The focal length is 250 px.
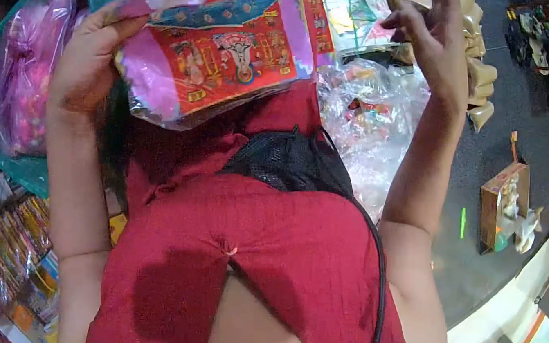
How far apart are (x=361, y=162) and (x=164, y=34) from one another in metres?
0.460

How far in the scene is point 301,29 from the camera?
33.4cm

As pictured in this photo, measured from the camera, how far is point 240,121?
36.3cm

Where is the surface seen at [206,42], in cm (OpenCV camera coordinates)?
(-6.6, -13.4, 22.7)

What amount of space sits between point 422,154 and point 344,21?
562 millimetres

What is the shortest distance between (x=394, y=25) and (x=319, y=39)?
1.581 feet

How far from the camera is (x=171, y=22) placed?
0.205 meters

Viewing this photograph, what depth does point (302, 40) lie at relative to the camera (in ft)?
1.106

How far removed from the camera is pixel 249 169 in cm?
32.8

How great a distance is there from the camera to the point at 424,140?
265 millimetres

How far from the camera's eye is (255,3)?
0.274 metres

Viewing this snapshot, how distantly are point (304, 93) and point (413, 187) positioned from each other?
0.201 meters

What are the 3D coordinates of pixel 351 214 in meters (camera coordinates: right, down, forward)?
(0.069, 0.037, 0.216)

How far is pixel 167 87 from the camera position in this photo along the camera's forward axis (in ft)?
0.663

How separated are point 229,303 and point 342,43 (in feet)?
2.349

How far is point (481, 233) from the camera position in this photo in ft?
3.107

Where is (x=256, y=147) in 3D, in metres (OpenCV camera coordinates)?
(-0.024, -0.033, 0.349)

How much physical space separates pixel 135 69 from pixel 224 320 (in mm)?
211
